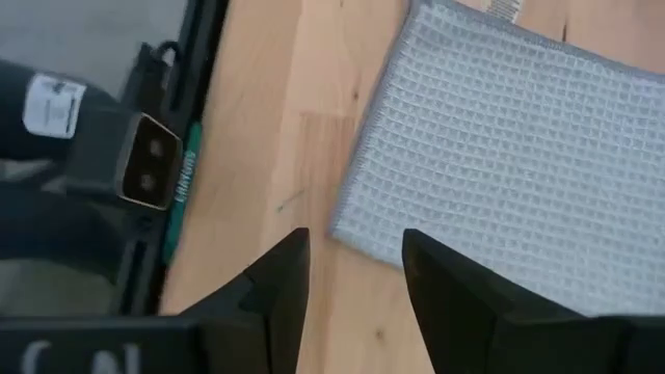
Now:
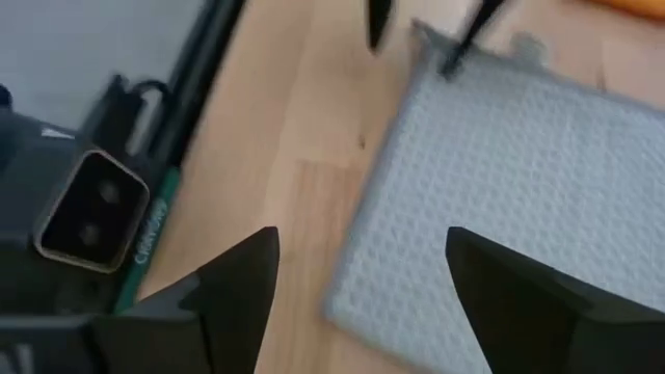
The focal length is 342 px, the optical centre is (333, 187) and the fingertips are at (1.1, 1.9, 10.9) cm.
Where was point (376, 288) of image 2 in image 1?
[369, 213]
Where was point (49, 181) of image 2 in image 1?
[117, 143]
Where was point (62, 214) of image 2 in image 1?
[130, 168]
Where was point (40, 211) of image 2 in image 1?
[115, 167]
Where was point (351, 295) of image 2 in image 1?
[351, 220]
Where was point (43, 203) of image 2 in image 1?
[116, 160]
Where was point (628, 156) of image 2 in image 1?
[575, 101]
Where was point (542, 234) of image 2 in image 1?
[499, 167]
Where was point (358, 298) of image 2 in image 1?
[356, 222]
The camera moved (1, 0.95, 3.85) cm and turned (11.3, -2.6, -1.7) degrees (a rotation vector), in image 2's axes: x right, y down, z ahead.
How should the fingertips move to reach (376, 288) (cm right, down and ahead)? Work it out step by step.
In image 1: (369, 213)
Lens distortion: small
Without the rotation = (369, 213) rotated by (-11.3, 2.6, 1.7) degrees = (385, 285)
Parallax in x = 385 - 376 = 9 px, too small to triangulate
Depth ≈ 15.9 cm
Right of the camera = (x - centre x) · depth / focal length = (376 - 333) · 15.9 / 342 = 2.0 cm
Down from the camera = (y - centre y) · depth / focal length = (288 - 187) · 15.9 / 342 = 4.7 cm
From the fingertips = (right, down, depth) - fingertips = (2.0, 4.7, 15.9) - (1.1, 1.9, 10.9) = (0.9, 2.8, 5.0) cm
Between the fingers? no
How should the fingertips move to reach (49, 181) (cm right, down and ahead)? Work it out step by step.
In image 1: (117, 143)
Lens distortion: small
Without the rotation = (117, 143) rotated by (-11.3, 2.6, 1.7) degrees = (140, 205)
Parallax in x = 140 - 49 = 91 px
Pixels from centre = 140 - 333 = -193 px
Depth = (focal length · move right - pixels from centre · move ahead) / parallax = (342 · 1 - (-193) · 3.85) / 91 = (342 - (-743.05)) / 91 = 1085.05 / 91 = 11.9 cm
Right of the camera ≈ -10.1 cm
Down from the camera ≈ -0.2 cm
From the fingertips = (right, down, depth) - fingertips = (-10.1, -0.2, 11.9) - (1.1, 1.9, 10.9) = (-11.2, -2.1, 1.0) cm
Between the fingers? no
